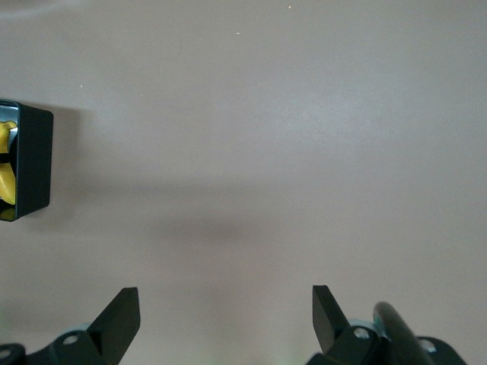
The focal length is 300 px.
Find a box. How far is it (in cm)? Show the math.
Position in the image: (34, 160)
Edges: (27, 106), (27, 214)
Size in the image = 214 - 106 = 108 px
True size ≈ 22.6 cm
Distance from the camera = focal length * true size / size in the image = 300 * 22.6 / 108 = 62.8 cm
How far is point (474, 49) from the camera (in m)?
0.560
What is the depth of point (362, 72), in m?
0.586
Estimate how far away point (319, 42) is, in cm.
58.7
